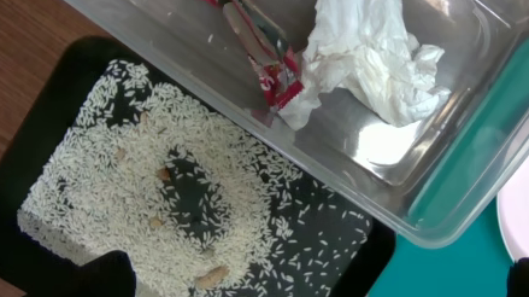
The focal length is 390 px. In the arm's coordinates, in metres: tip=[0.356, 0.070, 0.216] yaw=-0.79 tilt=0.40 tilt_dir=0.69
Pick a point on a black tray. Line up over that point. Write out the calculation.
Black tray: pixel (1, 249)
Going straight down, the gripper lands at: (310, 162)
Gap right in the image: about -0.236 m
Gap up in the image: about -0.068 m
Image right, in the arm's axes = (cos(yaw), sin(yaw)) = (cos(-0.79), sin(-0.79)) = (0.704, -0.710)
Image up, in the arm's axes = (-sin(yaw), cos(yaw)) = (0.710, 0.704)
Move = gap right * image right + gap up * image up = -0.236 * (0.704, -0.710) + (-0.068) * (0.710, 0.704) = (-0.214, 0.120) m
Goal = tip + move = (0.356, 0.070) + (-0.214, 0.120) = (0.142, 0.190) m
Distance to move = sqrt((-0.214)^2 + 0.120^2) = 0.245 m
Lined up to begin with (within 0.02 m)? 0.245 >= 0.02, so no
